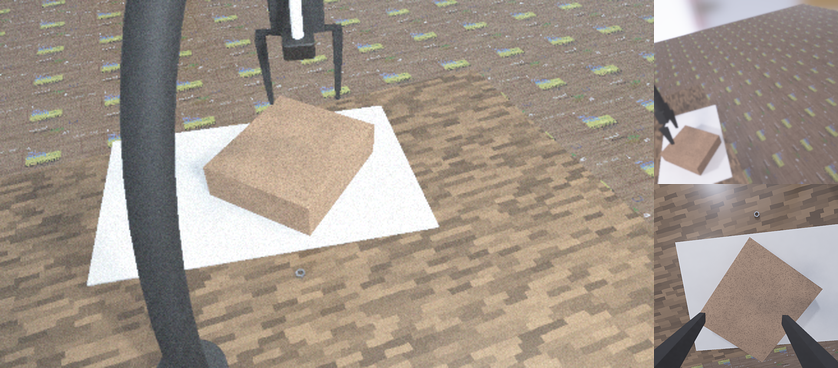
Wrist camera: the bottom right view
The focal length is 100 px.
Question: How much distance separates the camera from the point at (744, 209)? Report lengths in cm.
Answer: 27.3 cm.

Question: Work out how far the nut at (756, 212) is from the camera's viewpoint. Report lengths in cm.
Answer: 27.0 cm.

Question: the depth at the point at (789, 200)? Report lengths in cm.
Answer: 26.8 cm.

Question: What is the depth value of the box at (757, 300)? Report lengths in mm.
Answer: 238 mm.

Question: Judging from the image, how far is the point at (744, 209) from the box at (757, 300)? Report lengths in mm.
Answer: 239 mm.

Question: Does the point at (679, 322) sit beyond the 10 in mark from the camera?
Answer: Yes.

